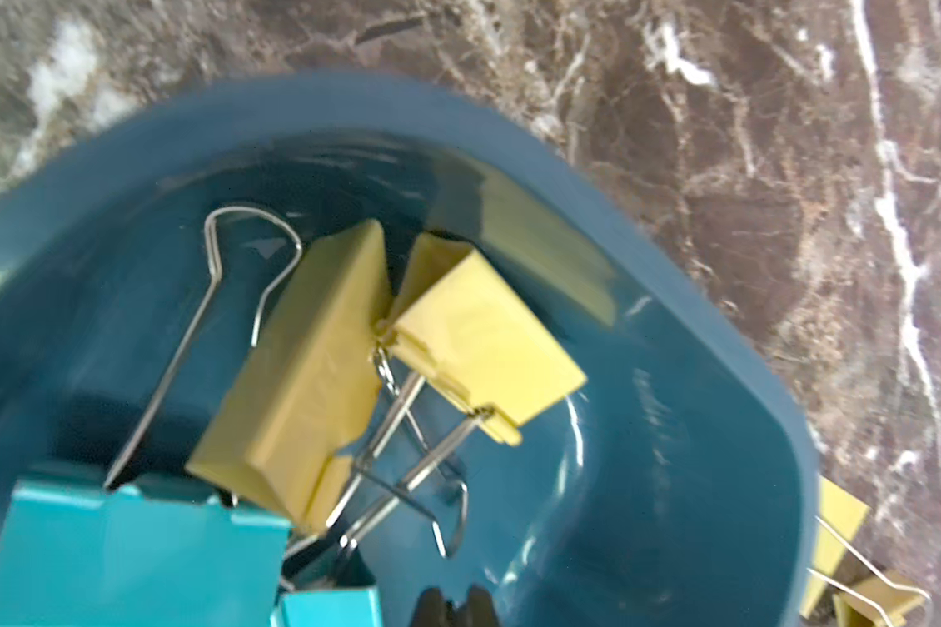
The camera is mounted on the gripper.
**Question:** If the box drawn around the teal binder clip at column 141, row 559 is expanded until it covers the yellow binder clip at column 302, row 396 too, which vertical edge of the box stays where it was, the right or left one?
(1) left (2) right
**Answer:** 1

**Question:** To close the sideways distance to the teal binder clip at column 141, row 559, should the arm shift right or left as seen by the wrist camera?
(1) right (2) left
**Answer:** 2

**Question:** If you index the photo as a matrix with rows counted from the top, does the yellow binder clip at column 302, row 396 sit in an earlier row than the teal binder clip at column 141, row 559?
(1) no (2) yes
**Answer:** 2

